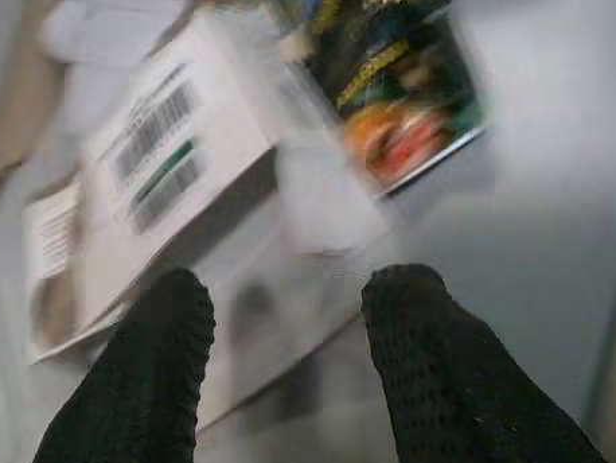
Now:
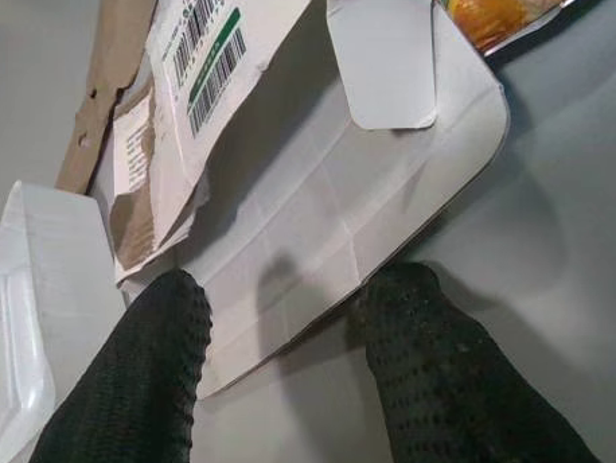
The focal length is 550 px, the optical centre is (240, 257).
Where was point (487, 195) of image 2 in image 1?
hidden
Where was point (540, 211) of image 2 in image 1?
hidden
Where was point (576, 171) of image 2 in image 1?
hidden
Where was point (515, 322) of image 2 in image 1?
hidden
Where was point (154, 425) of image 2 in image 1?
on the gripper
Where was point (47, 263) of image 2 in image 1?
out of view
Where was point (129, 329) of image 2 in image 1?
on the gripper
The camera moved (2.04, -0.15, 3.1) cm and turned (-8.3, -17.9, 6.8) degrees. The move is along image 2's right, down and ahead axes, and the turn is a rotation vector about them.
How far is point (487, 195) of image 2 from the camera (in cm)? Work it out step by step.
Same point in image 1: hidden, so can't triangulate
Estimated depth: about 9.3 cm
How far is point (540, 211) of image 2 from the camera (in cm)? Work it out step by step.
Same point in image 1: hidden, so can't triangulate
Estimated depth: about 8.6 cm
